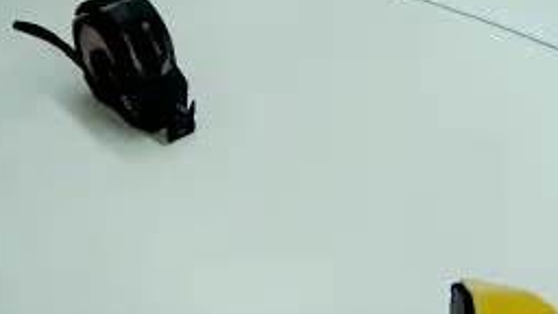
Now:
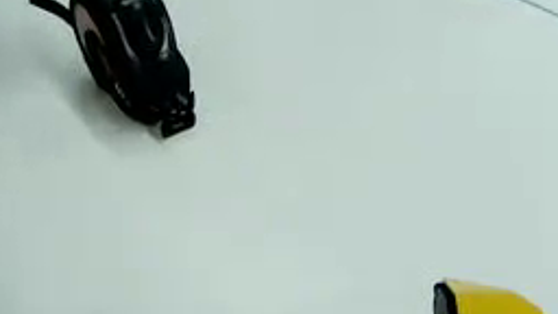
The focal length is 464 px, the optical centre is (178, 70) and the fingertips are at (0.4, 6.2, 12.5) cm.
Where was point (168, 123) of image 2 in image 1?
[173, 130]
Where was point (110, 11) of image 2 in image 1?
[119, 31]
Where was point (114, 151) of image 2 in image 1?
[119, 158]
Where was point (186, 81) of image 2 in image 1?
[184, 93]
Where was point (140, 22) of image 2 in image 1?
[148, 40]
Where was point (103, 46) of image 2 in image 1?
[112, 63]
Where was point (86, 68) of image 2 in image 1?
[85, 85]
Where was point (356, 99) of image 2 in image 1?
[334, 102]
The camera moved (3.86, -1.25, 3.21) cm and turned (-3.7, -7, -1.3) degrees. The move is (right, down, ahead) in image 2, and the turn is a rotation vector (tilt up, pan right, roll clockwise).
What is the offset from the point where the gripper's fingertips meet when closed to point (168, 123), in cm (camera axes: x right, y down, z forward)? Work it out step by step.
Same point in image 1: (173, 130)
Lens distortion: small
Without the rotation = (173, 130) rotated by (3.7, 7, 1.3) degrees = (229, 100)
Parallax in x = 229 − 168 = 61 px
Pixels from centre = 229 − 178 = 51 px
Depth = (focal length × move right − pixels from centre × move ahead) / parallax = (464 × 3.86 − 51 × 3.21) / 61 = (1791.04 − 163.71) / 61 = 1627.33 / 61 = 26.7 cm
Right of the camera = (x − centre x) × depth / focal length = (168 − 178) × 26.7 / 464 = -0.6 cm
Down from the camera = (y − centre y) × depth / focal length = (123 − 70) × 26.7 / 464 = 3.0 cm
From the fingertips = (right, down, depth) − fingertips = (-0.6, 3.0, 26.7) − (0.4, 6.2, 12.5) = (-1.0, -3.2, 14.2) cm
Between the fingers? no
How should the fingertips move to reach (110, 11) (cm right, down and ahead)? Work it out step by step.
Same point in image 1: (119, 31)
Lens distortion: small
Without the rotation = (119, 31) rotated by (3.7, 7, 1.3) degrees = (177, 0)
Parallax in x = 177 − 110 = 67 px
Pixels from centre = 177 − 178 = -1 px
Depth = (focal length × move right − pixels from centre × move ahead) / parallax = (464 × 3.86 − (-1) × 3.21) / 67 = (1791.04 − (-3.21)) / 67 = 1794.25 / 67 = 26.8 cm
Right of the camera = (x − centre x) × depth / focal length = (110 − 178) × 26.8 / 464 = -3.9 cm
Down from the camera = (y − centre y) × depth / focal length = (11 − 70) × 26.8 / 464 = -3.4 cm
From the fingertips = (right, down, depth) − fingertips = (-3.9, -3.4, 26.8) − (0.4, 6.2, 12.5) = (-4.3, -9.6, 14.3) cm
Between the fingers? no
